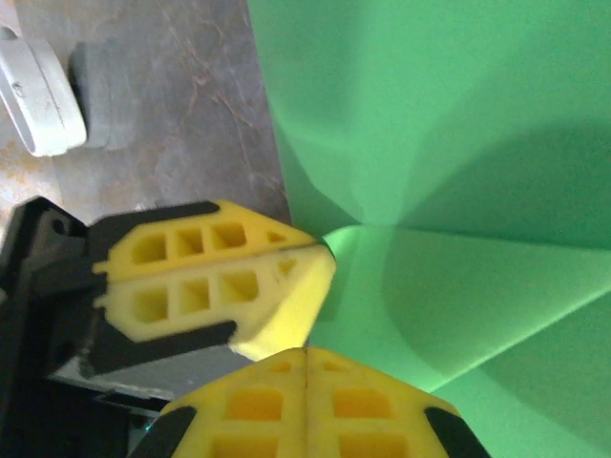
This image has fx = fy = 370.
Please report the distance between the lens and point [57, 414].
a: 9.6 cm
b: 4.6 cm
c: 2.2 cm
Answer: a: 9.6 cm
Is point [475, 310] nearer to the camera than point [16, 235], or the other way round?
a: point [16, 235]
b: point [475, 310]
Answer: b: point [475, 310]
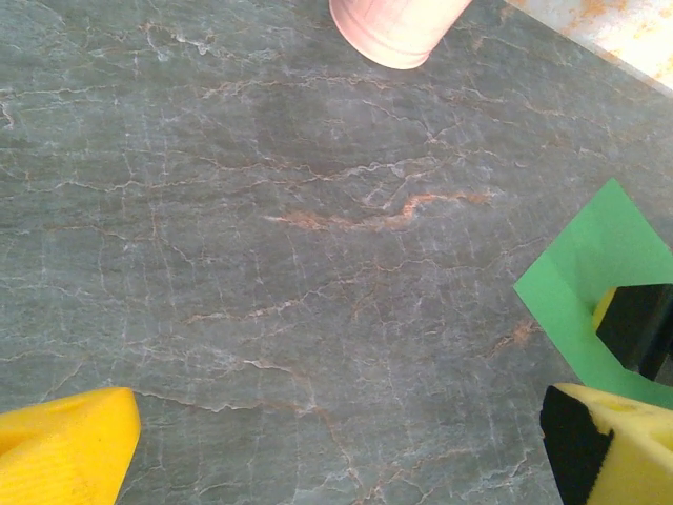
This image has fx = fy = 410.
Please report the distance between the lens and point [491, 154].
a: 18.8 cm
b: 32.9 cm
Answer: b: 32.9 cm
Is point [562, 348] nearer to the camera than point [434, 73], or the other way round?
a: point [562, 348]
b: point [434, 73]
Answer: a: point [562, 348]
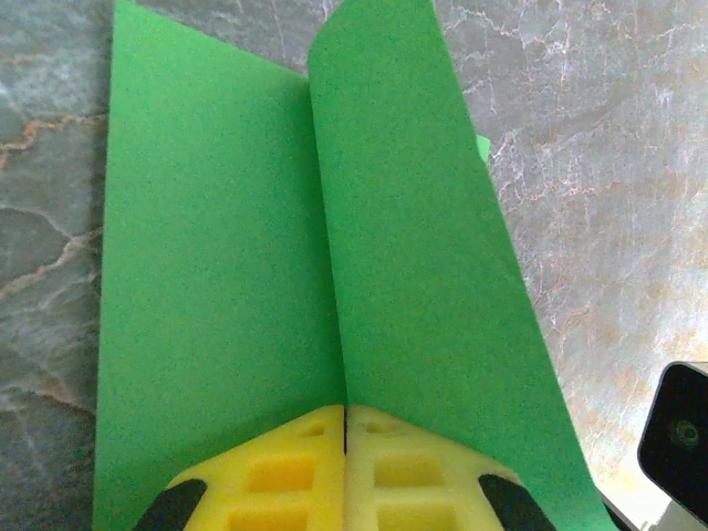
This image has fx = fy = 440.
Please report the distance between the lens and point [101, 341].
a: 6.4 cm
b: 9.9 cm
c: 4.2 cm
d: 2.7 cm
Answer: a: 6.4 cm
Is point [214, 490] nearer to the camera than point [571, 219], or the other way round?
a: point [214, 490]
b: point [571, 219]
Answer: a: point [214, 490]
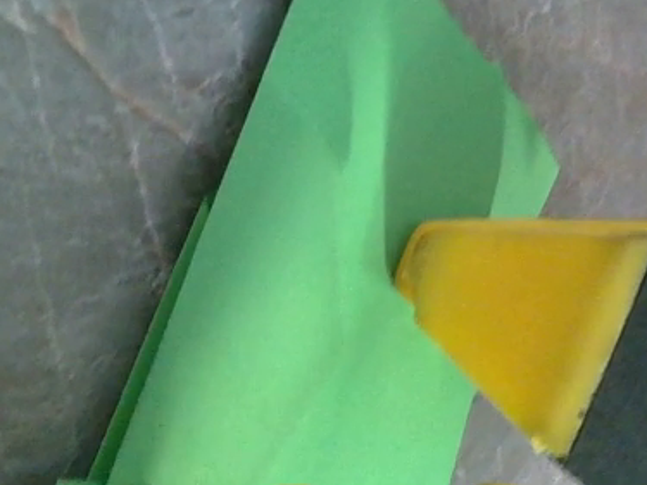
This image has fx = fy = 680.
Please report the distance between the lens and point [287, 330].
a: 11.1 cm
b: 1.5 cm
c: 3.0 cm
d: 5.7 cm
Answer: a: 11.1 cm
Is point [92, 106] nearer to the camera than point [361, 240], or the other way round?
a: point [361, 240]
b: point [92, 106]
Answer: b: point [92, 106]
